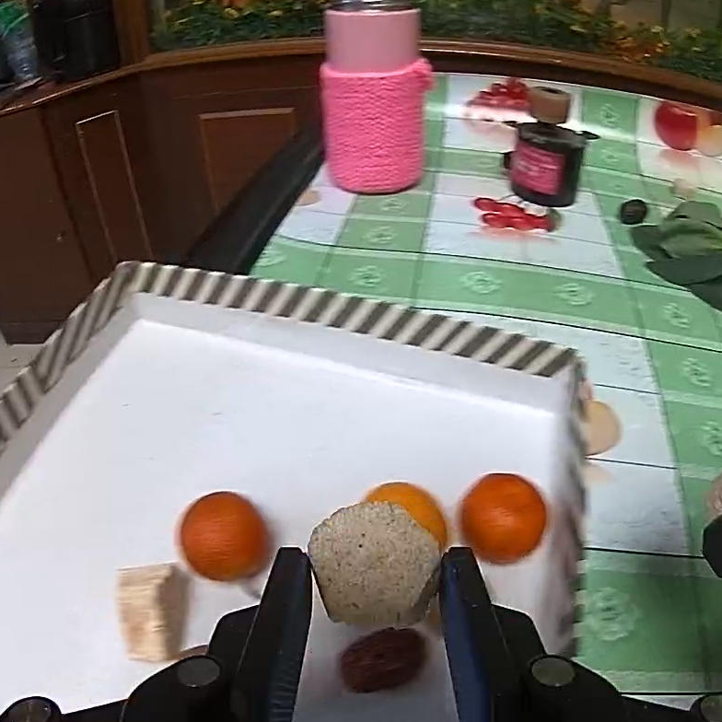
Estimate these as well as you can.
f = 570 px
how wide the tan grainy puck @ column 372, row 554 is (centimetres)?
Something like 2.6cm.
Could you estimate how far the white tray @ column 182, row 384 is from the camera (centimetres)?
Approximately 25.2cm.
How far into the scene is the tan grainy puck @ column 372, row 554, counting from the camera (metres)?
I'd estimate 0.115m.
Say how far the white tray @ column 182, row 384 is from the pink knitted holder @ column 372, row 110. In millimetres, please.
247mm or so.
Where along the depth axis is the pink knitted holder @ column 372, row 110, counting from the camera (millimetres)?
The pink knitted holder @ column 372, row 110 sits about 362mm away.
